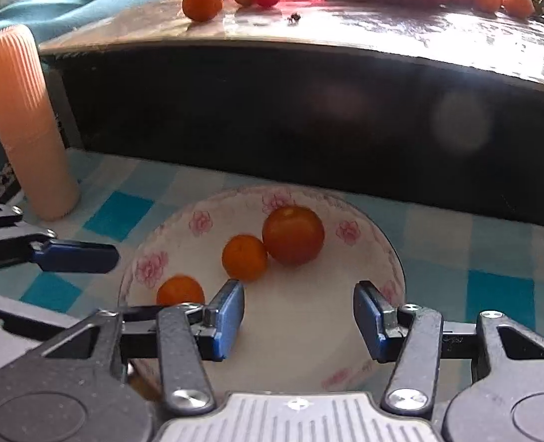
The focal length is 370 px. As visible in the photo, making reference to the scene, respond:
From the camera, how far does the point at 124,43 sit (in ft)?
0.902

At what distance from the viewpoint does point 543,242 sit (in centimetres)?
24.7

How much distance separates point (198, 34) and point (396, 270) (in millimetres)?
220

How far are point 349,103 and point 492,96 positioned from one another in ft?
0.331

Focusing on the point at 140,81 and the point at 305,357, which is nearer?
the point at 305,357

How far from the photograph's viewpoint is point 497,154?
23.2 cm

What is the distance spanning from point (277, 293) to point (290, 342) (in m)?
0.039

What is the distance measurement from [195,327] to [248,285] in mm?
157

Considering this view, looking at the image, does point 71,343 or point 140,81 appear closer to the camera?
point 71,343

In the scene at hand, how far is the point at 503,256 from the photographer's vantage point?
0.248 m

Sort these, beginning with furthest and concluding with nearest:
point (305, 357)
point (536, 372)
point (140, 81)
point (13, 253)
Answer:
point (140, 81) > point (305, 357) > point (13, 253) > point (536, 372)

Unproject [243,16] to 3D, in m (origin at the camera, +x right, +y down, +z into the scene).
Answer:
(-0.028, -0.183, 0.299)

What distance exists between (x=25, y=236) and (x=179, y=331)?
0.136 meters

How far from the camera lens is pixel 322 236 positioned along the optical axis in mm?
245

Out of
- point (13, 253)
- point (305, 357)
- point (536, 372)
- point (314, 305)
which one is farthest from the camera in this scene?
point (314, 305)

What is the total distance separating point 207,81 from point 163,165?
4.91 inches

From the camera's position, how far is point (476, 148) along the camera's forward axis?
9.30 inches

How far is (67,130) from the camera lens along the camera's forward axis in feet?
1.337

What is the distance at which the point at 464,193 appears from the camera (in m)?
0.267

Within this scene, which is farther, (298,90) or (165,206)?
(165,206)

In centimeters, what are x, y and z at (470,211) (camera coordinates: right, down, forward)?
(16.3, -0.6, 27.6)

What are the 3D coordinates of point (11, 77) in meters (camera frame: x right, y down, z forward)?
(-0.212, -0.110, 0.227)

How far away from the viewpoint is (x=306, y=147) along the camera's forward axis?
0.295 metres
